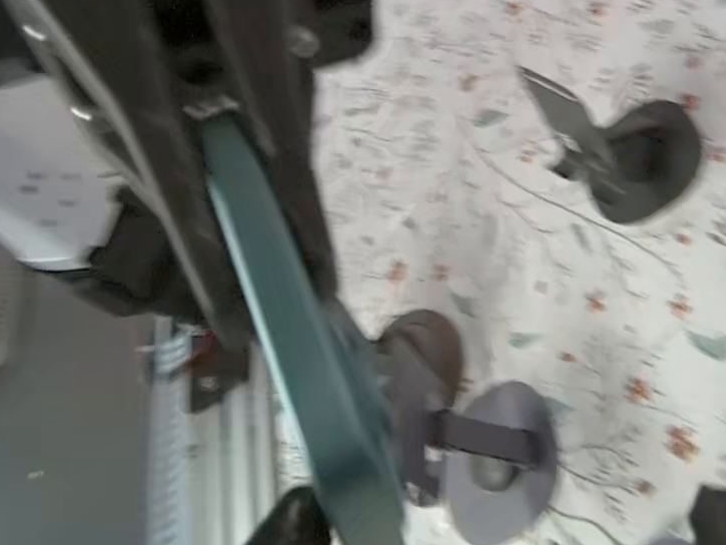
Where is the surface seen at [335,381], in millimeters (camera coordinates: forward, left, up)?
(93, 2, -12)

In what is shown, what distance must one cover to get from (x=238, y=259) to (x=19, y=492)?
812 millimetres

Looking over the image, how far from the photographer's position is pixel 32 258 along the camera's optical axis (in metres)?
0.561

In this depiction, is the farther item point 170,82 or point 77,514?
point 77,514

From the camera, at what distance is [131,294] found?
60.6cm

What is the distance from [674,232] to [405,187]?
0.246m

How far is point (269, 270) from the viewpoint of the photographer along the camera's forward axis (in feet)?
0.326

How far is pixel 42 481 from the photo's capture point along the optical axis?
31.39 inches

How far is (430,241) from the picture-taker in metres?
0.526

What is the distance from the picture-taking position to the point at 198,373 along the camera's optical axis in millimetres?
658

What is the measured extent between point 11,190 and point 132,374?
0.281 m

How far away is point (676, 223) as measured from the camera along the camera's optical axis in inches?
14.92

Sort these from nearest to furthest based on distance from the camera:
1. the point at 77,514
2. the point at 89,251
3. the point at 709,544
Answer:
the point at 709,544 < the point at 89,251 < the point at 77,514

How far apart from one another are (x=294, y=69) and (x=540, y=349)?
13.45 inches

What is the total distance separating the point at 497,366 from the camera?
1.447 ft

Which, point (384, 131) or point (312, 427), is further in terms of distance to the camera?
point (384, 131)

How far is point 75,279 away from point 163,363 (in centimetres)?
15.2

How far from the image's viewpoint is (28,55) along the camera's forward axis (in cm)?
15.8

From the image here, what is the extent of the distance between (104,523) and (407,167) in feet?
1.277

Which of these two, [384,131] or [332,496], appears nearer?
[332,496]

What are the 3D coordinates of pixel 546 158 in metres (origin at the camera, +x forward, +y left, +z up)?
(0.469, -0.134, 0.077)

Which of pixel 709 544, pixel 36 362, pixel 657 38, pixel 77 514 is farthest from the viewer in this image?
pixel 36 362

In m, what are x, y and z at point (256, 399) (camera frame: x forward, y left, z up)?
(0.598, 0.076, -0.089)
